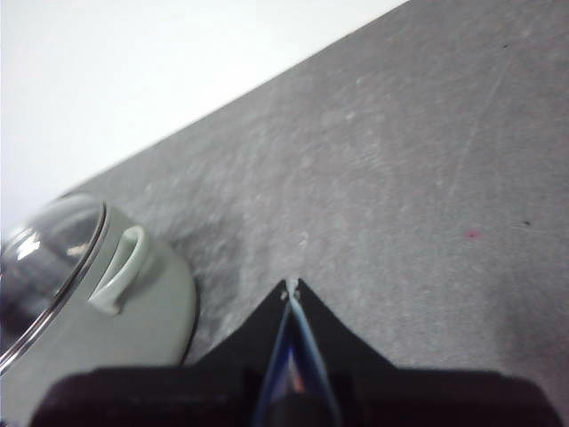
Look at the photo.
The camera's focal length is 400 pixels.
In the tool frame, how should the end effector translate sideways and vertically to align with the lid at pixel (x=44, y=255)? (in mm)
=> The gripper should go 274 mm left and 135 mm down.
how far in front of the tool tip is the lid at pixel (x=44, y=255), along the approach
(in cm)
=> About 28.6 cm along the axis.
